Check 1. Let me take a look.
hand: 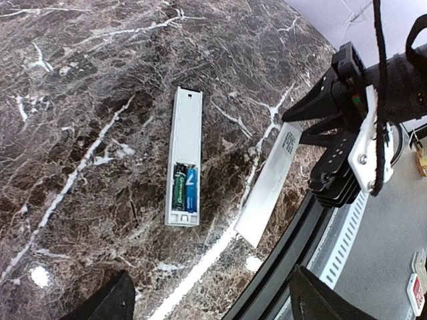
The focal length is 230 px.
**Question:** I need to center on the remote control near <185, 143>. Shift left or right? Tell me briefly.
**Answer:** Left!

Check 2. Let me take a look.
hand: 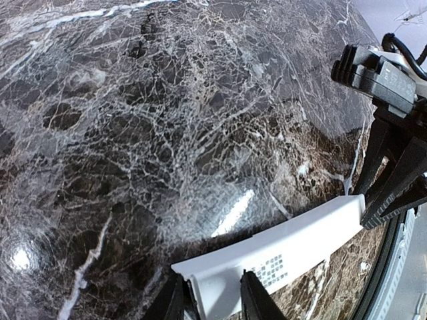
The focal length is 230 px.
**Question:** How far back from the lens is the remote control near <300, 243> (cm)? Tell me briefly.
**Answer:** Approximately 11.2cm.

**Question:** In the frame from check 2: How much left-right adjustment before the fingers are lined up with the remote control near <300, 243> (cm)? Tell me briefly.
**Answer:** About 4.8cm to the right, I think.

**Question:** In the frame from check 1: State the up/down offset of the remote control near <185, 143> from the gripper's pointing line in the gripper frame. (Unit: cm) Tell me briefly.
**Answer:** It's 1.1cm up.

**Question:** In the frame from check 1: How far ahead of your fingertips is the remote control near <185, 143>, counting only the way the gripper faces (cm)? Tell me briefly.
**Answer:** 15.3cm more.

